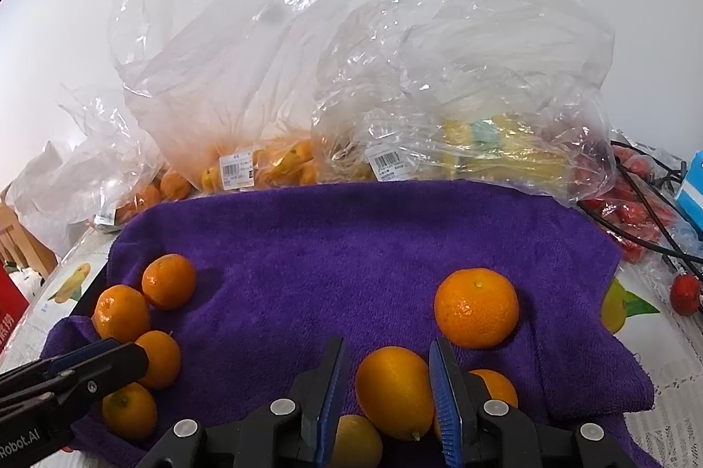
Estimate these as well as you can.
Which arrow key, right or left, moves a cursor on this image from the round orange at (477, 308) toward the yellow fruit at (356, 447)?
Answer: left
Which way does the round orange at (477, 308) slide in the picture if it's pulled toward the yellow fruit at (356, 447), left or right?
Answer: left
